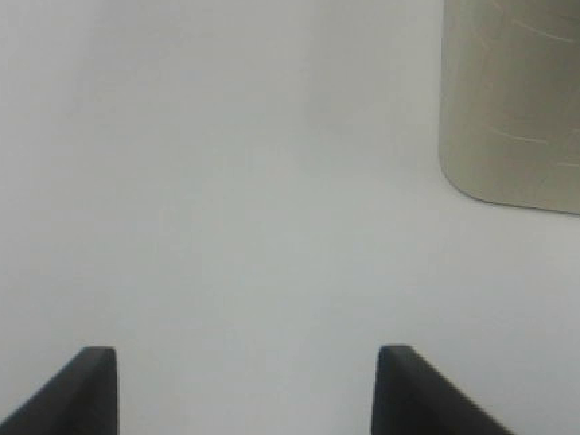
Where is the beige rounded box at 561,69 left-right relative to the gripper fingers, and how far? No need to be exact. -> 0.13 metres right
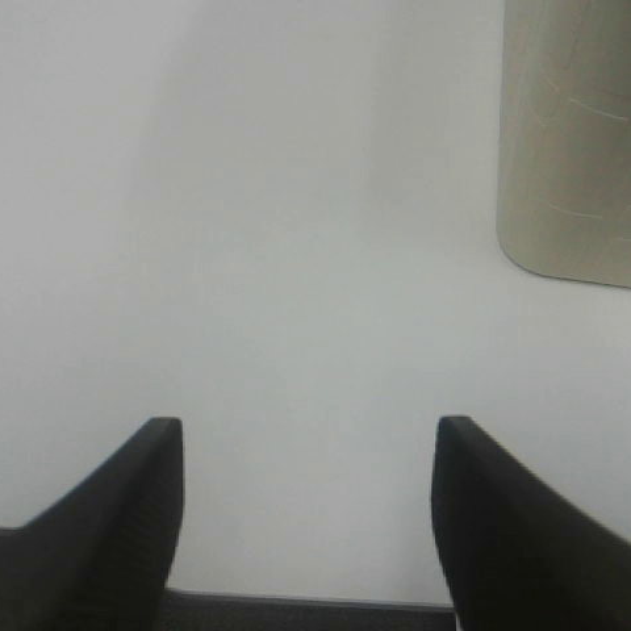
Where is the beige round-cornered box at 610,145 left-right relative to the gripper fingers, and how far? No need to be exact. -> 0.13 metres right
